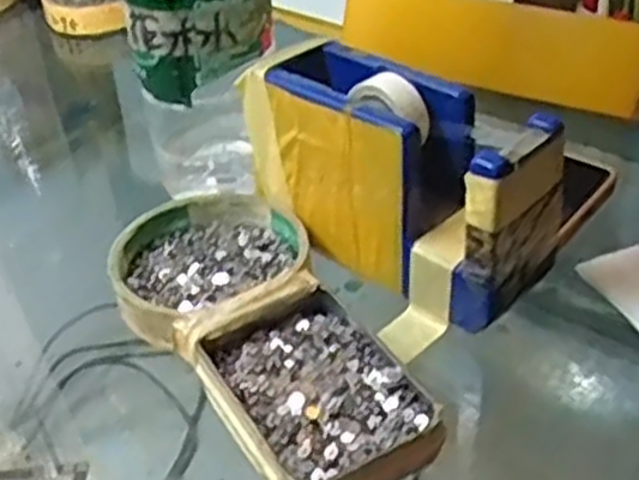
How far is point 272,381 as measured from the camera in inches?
12.81

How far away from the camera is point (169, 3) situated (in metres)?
0.362

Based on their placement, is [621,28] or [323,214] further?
[621,28]

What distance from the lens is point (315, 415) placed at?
30.9cm

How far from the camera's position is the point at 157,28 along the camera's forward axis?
1.211ft

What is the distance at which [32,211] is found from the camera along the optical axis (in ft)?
2.516

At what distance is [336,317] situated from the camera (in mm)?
351

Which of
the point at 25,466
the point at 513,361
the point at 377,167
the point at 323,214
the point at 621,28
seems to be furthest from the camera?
the point at 513,361

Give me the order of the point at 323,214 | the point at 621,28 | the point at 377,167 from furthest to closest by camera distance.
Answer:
1. the point at 621,28
2. the point at 323,214
3. the point at 377,167

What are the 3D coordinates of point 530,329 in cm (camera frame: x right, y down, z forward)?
(14.4, 6.1, 60.4)

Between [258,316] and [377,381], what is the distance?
0.181 feet

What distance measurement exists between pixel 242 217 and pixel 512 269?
133mm

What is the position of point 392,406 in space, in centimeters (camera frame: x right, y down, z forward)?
(2.6, 5.9, 31.2)

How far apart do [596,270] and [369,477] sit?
0.145 m

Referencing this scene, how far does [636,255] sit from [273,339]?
159 mm

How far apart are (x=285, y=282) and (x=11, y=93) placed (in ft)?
1.555

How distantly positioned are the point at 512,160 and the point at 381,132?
53 mm

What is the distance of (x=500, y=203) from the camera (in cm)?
30.9

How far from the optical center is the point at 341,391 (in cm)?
31.5

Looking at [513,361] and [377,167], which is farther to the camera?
[513,361]

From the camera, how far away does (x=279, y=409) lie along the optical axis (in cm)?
31.3

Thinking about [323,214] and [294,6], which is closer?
[323,214]

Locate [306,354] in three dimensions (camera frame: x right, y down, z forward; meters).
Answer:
(-0.005, 0.043, 0.335)
